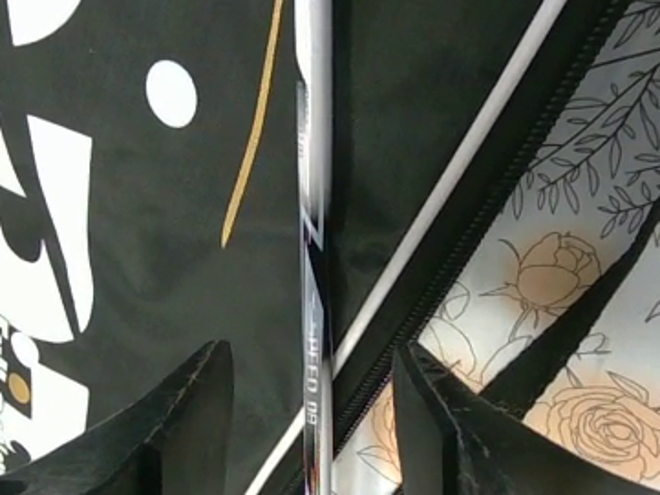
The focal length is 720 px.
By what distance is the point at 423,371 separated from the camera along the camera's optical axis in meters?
0.12

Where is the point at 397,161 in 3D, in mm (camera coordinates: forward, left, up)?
(147, -14, 17)

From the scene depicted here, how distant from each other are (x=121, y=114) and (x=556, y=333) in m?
0.12

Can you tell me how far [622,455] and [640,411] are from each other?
0.01 metres

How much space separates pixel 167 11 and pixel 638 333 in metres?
0.12

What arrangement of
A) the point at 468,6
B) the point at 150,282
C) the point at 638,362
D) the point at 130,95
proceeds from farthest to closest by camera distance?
the point at 150,282
the point at 130,95
the point at 638,362
the point at 468,6

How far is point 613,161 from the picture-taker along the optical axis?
0.452ft

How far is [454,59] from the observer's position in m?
0.13

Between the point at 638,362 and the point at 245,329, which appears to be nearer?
the point at 638,362

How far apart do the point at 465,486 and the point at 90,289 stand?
16.1cm

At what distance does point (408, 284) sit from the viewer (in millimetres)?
163

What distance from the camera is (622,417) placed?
0.16 metres

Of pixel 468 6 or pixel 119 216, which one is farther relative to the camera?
pixel 119 216

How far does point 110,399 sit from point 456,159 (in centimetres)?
14.4

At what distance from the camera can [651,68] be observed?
129 millimetres

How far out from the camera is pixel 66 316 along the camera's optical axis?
22.4 centimetres

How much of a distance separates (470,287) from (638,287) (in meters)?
0.04

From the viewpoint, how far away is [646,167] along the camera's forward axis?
0.14m

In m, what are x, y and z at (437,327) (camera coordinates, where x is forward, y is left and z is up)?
(0.172, -0.026, -0.019)

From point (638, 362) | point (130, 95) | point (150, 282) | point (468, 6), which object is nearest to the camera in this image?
point (468, 6)

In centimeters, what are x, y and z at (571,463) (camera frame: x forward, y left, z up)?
(8.3, -2.8, -2.5)

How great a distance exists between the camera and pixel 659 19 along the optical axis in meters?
0.13

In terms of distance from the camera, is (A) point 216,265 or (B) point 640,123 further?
(A) point 216,265
